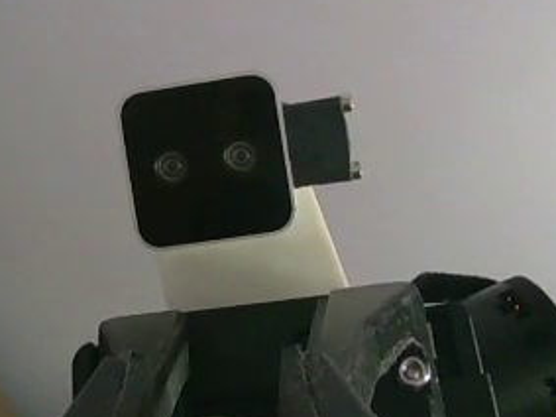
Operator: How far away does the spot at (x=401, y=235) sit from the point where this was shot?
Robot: 74.9 centimeters
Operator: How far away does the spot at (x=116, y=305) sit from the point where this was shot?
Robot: 78.4 centimeters
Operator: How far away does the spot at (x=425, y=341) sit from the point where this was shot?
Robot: 17.7 centimeters
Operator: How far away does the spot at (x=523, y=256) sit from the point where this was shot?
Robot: 73.5 centimeters
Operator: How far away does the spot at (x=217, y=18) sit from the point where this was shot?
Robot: 77.3 centimeters
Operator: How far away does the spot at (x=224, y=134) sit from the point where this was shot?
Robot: 19.8 centimeters
